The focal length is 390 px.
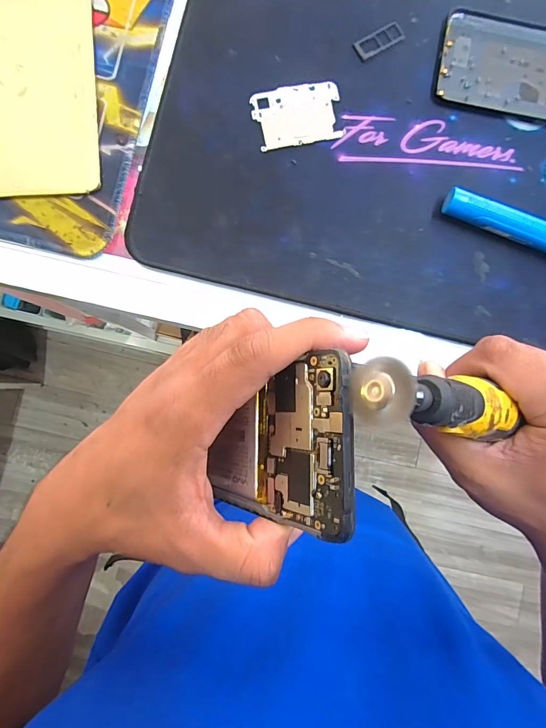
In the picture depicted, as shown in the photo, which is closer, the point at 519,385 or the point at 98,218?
the point at 519,385

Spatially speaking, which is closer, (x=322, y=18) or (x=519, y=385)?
(x=519, y=385)

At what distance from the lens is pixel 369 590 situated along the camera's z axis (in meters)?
0.24

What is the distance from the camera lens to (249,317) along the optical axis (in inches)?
7.03

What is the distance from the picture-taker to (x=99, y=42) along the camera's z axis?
0.29 metres

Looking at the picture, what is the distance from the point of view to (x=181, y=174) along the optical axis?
0.930 feet

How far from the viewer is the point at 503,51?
0.30m

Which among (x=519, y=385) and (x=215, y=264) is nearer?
(x=519, y=385)

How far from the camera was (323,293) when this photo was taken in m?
0.29

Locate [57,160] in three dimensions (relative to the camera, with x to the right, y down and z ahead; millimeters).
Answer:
(-154, -144, 276)

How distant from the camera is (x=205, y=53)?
0.29 meters

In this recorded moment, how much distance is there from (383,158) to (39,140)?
0.819ft

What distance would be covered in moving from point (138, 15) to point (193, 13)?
0.04m

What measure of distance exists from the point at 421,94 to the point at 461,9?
0.08 meters

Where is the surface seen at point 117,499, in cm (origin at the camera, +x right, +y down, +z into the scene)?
(-6.9, 6.0, 17.2)

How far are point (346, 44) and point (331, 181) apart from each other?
0.356 feet

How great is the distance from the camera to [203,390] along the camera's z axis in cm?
16.1

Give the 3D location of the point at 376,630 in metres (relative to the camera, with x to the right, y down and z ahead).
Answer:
(0.055, 0.142, 0.207)

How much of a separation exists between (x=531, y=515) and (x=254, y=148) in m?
0.29

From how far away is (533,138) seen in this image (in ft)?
0.97

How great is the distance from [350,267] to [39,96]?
0.26m
